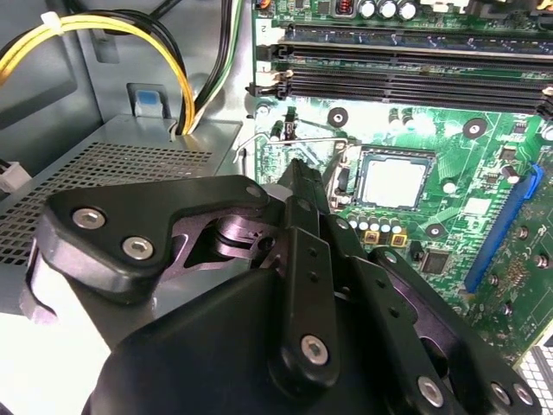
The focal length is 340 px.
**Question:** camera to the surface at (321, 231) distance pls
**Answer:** 4.9 inches

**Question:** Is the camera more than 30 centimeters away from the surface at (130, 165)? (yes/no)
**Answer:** no

